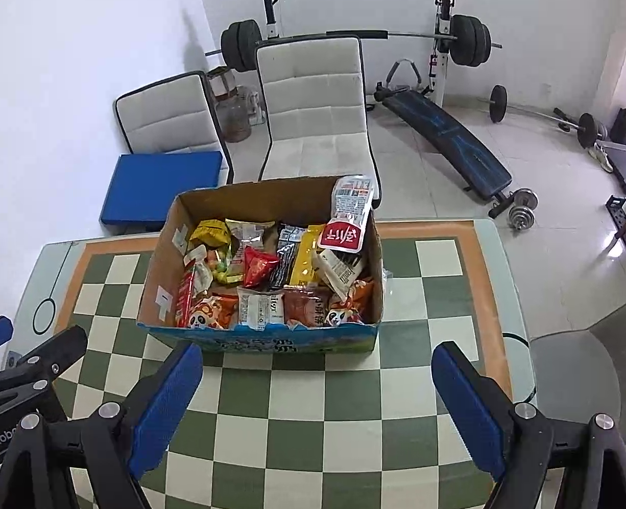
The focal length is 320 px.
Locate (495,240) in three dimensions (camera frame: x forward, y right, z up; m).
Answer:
(0.517, 0.339, 0.027)

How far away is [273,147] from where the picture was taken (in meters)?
1.22

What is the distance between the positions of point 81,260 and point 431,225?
78.7 centimetres

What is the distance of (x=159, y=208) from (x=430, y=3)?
6.224ft

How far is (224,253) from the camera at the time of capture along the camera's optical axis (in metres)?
0.53

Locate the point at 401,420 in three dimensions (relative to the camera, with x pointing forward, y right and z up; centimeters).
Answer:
(37.7, 12.1, -22.7)

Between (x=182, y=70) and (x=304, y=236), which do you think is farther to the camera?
(x=182, y=70)

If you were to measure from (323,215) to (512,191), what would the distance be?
1.49 metres

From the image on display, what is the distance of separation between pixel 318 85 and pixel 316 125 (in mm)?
174

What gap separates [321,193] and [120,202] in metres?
0.84

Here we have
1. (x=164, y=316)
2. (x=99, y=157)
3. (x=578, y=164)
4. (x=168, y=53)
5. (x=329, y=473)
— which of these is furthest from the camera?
(x=578, y=164)

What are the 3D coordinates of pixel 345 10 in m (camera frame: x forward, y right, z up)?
(1.497, 0.197, 1.484)

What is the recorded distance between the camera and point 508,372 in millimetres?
386

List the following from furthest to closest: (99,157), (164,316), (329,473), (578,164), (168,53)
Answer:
(578,164) > (168,53) > (99,157) > (164,316) > (329,473)

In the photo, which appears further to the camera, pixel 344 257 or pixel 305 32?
pixel 305 32

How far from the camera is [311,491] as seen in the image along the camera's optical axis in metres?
0.33

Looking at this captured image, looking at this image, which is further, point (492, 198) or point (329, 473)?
point (492, 198)

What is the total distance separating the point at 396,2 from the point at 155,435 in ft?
7.04

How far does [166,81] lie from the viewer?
91.9cm

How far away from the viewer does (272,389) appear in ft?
1.39

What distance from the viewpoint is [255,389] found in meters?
0.43

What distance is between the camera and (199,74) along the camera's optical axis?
0.91 meters

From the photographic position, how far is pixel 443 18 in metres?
1.26
